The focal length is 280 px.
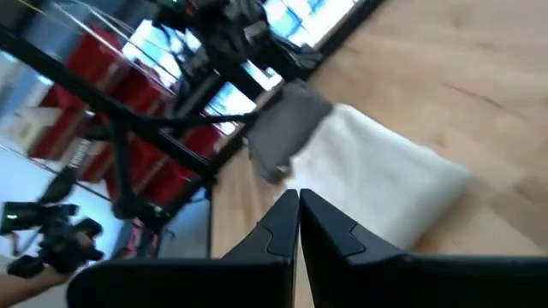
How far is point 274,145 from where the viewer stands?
0.55 metres

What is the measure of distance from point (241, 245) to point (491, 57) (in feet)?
1.29

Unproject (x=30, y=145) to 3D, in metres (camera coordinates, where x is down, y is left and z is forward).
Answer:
(-0.074, 1.961, 2.205)

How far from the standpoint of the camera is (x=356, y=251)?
60 millimetres

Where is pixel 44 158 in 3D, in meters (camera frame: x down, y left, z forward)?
(0.030, 1.899, 2.271)

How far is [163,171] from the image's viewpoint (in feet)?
8.17

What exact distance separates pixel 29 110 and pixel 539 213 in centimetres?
291.8

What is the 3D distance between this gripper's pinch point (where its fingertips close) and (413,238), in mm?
216

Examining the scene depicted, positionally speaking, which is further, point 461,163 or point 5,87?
point 5,87

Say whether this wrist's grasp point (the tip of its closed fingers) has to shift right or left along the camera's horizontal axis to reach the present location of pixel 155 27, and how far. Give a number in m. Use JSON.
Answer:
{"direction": "left", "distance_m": 0.217}

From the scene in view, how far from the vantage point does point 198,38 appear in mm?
487

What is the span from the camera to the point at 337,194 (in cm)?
36.4

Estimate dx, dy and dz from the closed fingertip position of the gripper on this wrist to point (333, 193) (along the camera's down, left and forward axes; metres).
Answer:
(0.033, -0.069, 0.262)

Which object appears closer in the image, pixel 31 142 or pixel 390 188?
pixel 390 188

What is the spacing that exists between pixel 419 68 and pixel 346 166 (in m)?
0.19

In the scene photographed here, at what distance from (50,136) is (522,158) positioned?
2.85m

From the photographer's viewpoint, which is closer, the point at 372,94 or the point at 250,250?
the point at 250,250

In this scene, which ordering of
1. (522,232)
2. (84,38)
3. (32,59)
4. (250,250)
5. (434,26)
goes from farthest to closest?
(84,38)
(32,59)
(434,26)
(522,232)
(250,250)

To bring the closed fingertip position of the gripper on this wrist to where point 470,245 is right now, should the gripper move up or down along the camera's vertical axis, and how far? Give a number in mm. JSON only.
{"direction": "down", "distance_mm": 59}

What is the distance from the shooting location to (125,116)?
2.239ft

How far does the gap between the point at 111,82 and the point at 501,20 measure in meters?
2.52

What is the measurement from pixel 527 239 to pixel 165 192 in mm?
2638

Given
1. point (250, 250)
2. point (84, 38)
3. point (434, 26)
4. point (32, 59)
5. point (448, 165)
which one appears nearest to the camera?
point (250, 250)

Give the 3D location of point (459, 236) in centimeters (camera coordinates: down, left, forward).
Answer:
(7.3, -16.6, 24.6)

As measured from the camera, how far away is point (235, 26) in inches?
19.16

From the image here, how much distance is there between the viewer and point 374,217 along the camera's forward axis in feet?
1.00

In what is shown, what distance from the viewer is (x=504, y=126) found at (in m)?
0.27
